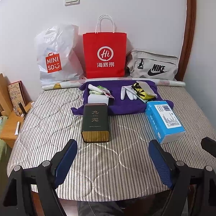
How far should the jaws open to grab the dark green tin at <95, 122>? Reply in plain English.
It's about 78 mm across.

What does the dark green tin at <95, 122> measure lengthwise? Reply in plain English.
Approximately 130 mm.

